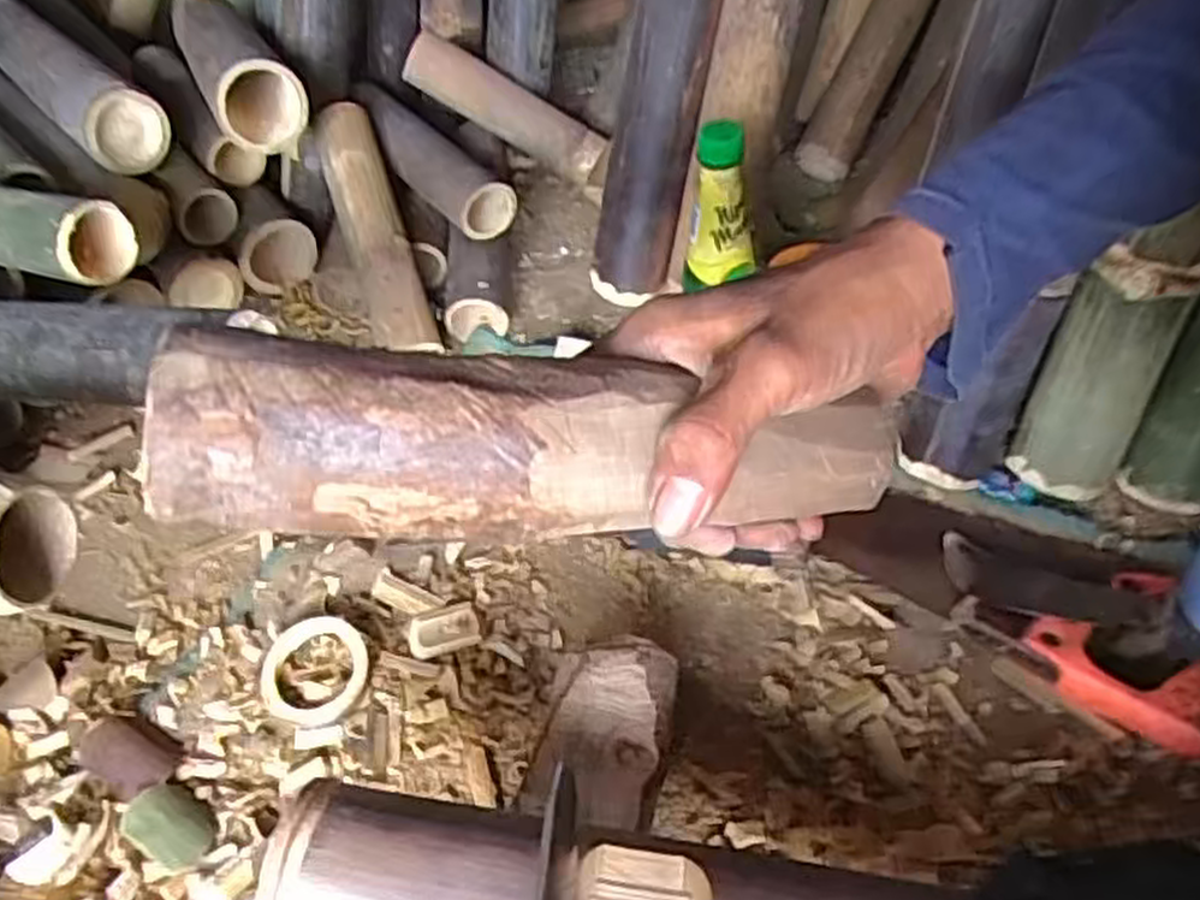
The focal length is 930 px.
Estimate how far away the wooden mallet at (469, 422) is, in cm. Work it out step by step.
Opposite edges: (140, 426), (888, 484)
Physical span ~ 25.1 cm
Apparent span = sqrt((888 - 140)**2 + (484 - 426)**2) = 750 px
Distance = focal length * physical span / apparent span = 930 * 25.1 / 750 = 31.1 cm
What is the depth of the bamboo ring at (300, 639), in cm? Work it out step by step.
Opposite edges: (314, 616), (314, 728)
Physical span ~ 7.3 cm
Apparent span = 728 - 616 = 112 px
Distance = focal length * physical span / apparent span = 930 * 7.3 / 112 = 60.6 cm
